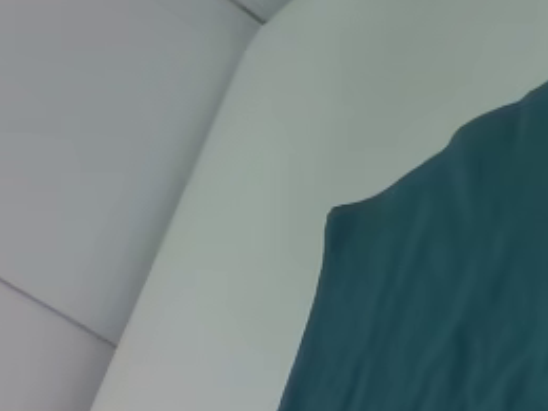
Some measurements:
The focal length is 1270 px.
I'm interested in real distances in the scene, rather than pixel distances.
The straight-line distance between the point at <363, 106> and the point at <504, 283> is 0.35 meters.
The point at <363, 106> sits 0.93 meters from the camera.
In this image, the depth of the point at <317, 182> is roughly 0.92 meters.
